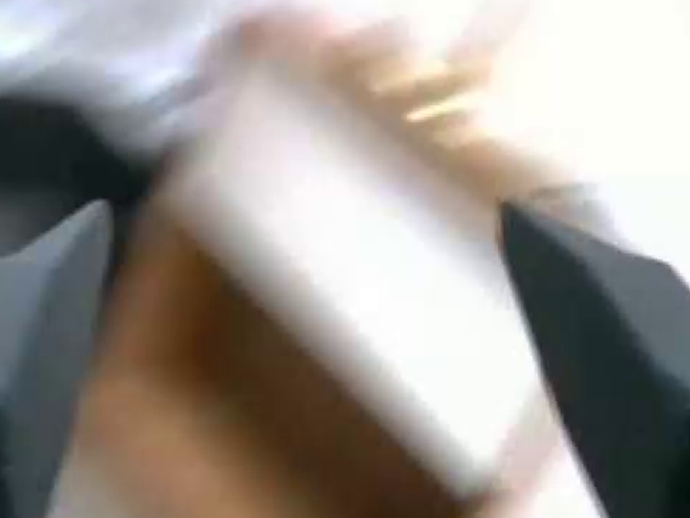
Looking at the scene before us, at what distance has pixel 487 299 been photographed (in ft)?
1.73

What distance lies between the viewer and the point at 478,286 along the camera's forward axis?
0.53 meters

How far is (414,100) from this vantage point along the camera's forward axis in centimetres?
51.6

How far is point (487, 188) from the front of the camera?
1.728ft

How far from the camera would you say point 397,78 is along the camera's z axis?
51.6cm

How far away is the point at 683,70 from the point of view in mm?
756

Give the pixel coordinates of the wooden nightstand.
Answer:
(299, 360)
